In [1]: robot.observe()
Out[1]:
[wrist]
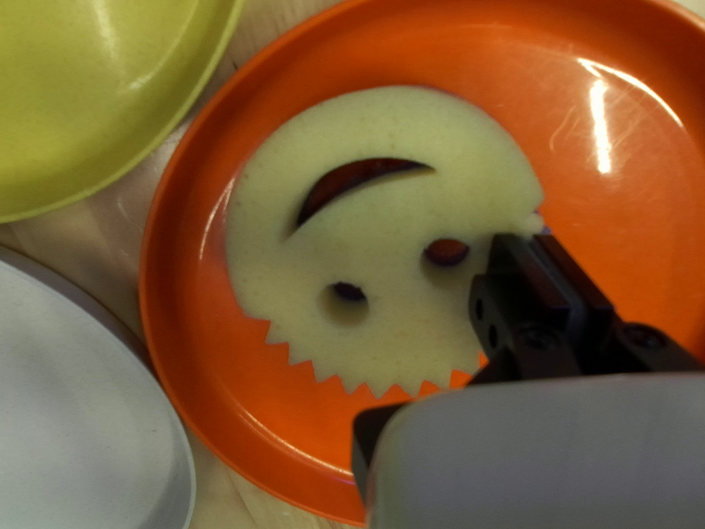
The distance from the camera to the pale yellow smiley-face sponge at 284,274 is 0.170 meters.
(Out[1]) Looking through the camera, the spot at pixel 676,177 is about 0.208 meters away.
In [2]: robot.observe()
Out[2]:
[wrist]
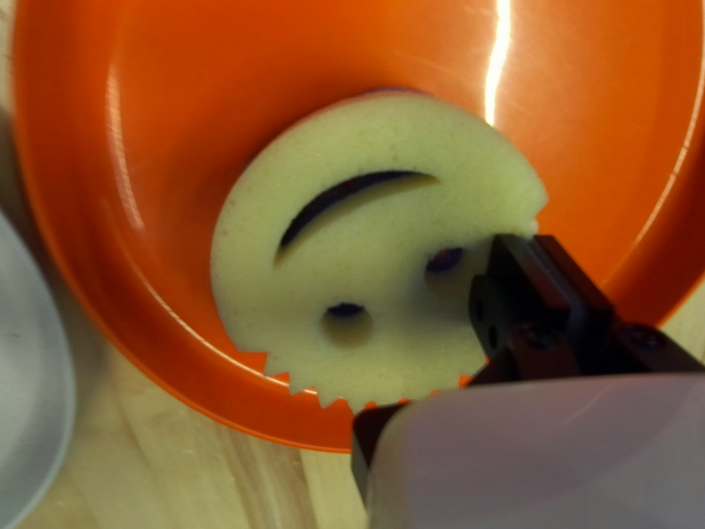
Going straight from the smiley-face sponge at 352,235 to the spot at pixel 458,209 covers 0.031 meters.
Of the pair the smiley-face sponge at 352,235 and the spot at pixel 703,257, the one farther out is the spot at pixel 703,257.
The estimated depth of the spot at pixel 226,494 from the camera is 0.257 meters.
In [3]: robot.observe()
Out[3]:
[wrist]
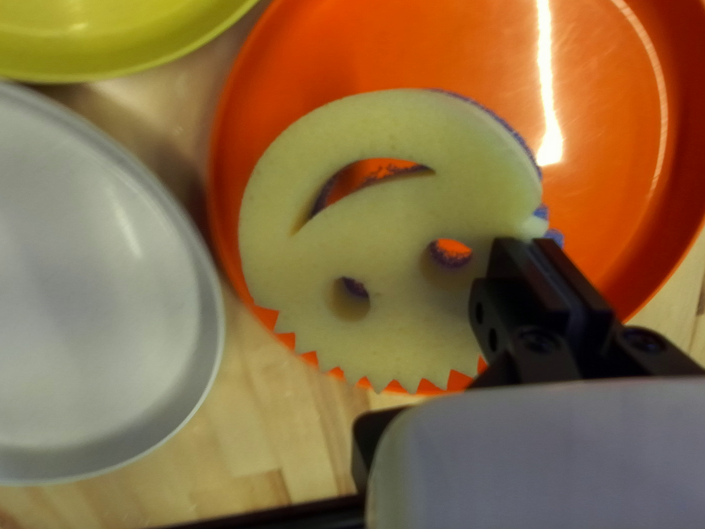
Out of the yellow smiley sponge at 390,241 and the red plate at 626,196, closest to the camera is the yellow smiley sponge.
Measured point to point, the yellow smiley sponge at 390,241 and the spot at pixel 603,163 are 0.176 meters apart.
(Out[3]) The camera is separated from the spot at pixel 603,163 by 0.281 meters.
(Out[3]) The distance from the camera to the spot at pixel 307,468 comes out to 0.367 meters.
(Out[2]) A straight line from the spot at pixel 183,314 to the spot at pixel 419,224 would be 0.102 meters long.
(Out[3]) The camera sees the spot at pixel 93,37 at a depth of 0.217 meters.
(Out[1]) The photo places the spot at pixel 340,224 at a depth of 0.160 meters.
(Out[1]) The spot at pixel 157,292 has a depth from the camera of 0.201 meters.
